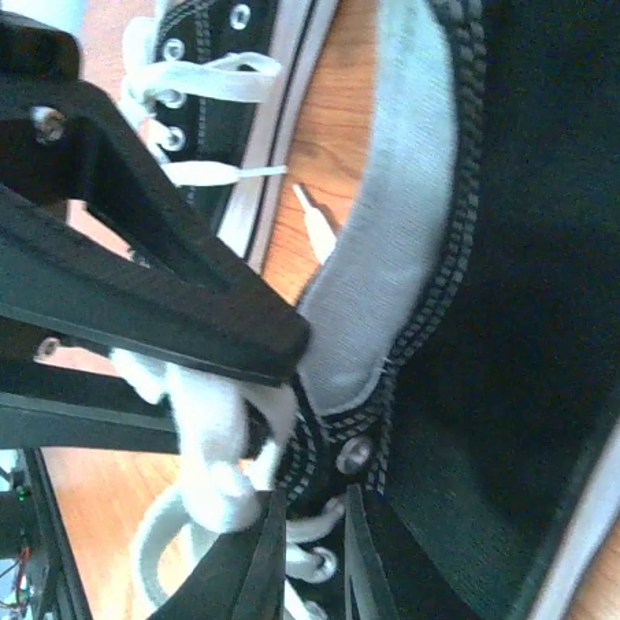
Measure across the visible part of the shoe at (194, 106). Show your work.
Actual size ≈ 7.0 cm
Edge pixels: (122, 86), (292, 134)
Size in pixels = √((292 − 122)² + (134 − 86)²) = 177 px
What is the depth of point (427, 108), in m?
0.095
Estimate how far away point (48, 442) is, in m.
0.090
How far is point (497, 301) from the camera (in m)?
0.103
